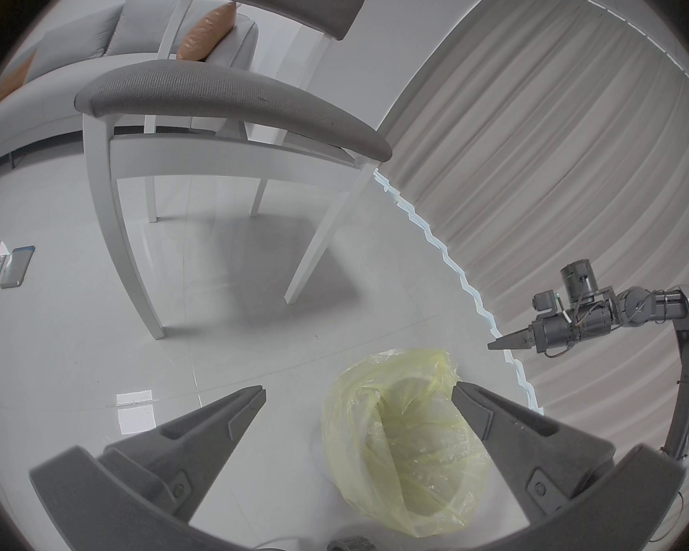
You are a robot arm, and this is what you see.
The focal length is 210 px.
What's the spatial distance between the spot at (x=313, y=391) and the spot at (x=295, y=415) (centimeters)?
Just about 7.0 cm.
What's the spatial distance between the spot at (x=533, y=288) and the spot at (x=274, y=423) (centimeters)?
Just about 145.1 cm.
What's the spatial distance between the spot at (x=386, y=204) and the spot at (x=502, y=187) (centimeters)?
Just about 81.6 cm.
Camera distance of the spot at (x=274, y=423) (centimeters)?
About 35.0 cm.
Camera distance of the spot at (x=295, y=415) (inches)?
Roughly 15.0 in.
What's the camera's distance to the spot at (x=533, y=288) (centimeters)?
It's about 96.1 cm away.
